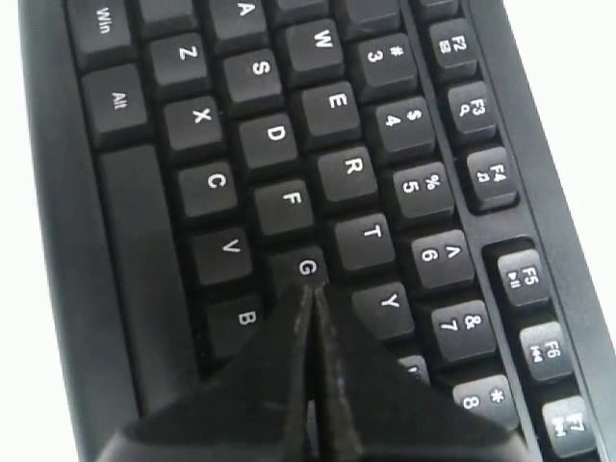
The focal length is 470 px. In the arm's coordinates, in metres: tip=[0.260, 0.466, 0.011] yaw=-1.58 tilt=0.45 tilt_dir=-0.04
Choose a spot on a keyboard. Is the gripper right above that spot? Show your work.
Keyboard: at (234, 153)
Spot straight below the gripper: (312, 342)
Offset right in the image ~ -0.022 m
Offset up in the image ~ 0.051 m
Image right, in the arm's axes = (cos(yaw), sin(yaw)) = (cos(-1.58), sin(-1.58)) = (-0.009, -1.000)
Image up, in the arm's axes = (-sin(yaw), cos(yaw)) = (1.000, -0.009)
Move = offset right * image right + offset up * image up = -0.022 * (-0.009, -1.000) + 0.051 * (1.000, -0.009) = (0.051, 0.022) m
Target = tip + move = (0.260, 0.466) + (0.051, 0.022) = (0.311, 0.488) m
Distance to move = sqrt(0.051**2 + 0.022**2) = 0.056 m
Lined up (within 0.02 m)? 0.056 >= 0.02, so no
